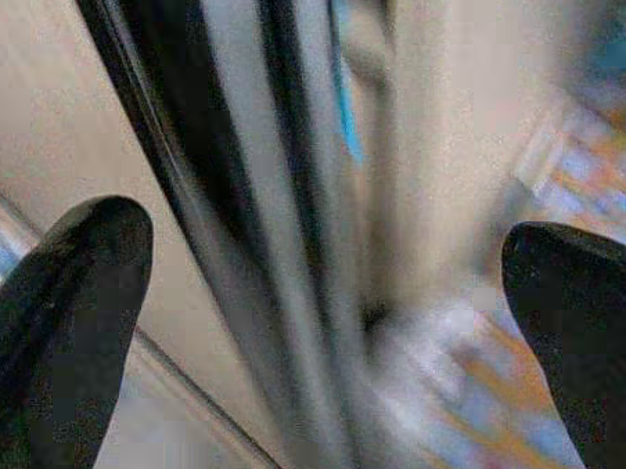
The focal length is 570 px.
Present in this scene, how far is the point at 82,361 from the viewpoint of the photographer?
0.070 metres

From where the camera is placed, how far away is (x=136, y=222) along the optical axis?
0.097 m

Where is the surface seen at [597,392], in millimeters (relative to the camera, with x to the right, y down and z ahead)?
(39, 21, 78)

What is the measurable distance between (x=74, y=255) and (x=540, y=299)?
71 millimetres

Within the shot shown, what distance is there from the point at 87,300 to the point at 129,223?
0.023m

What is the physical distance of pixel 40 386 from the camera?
0.062 m

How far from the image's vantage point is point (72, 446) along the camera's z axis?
69mm

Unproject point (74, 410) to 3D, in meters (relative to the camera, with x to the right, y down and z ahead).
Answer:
(-0.029, 0.022, 0.069)

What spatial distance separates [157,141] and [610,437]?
0.096 meters

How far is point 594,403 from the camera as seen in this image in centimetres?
7.9

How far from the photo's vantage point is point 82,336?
70 mm

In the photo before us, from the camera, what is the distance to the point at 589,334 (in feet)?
0.258

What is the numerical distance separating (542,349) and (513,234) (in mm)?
19

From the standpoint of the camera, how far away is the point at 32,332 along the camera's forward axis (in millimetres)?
62

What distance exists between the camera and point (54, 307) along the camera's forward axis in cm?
6.6

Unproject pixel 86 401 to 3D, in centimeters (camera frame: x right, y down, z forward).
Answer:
(-2.9, 2.1, 7.2)

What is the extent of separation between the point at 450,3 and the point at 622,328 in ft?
0.748
